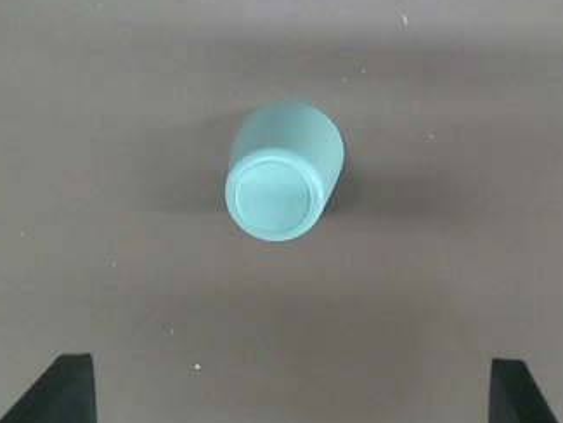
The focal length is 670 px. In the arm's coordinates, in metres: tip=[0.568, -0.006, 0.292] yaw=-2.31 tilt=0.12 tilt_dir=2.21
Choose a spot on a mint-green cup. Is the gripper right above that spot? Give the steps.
Mint-green cup: pixel (288, 149)
Spot straight below the gripper: (333, 118)
Error right in the image ≈ -0.023 m
Error up in the image ≈ -0.002 m
Image right, in the arm's axes = (cos(yaw), sin(yaw)) = (cos(-2.31), sin(-2.31)) = (-0.674, -0.739)
Image up, in the arm's axes = (-sin(yaw), cos(yaw)) = (0.739, -0.674)
Move = error right × image right + error up × image up = -0.023 × (-0.674, -0.739) + (-0.002) × (0.739, -0.674) = (0.014, 0.018) m
Target = tip + move = (0.568, -0.006) + (0.014, 0.018) = (0.582, 0.012) m
Length of the move = √(0.014² + 0.018²) = 0.023 m
Lined up (within 0.02 m)? 0.023 ≥ 0.02, so no
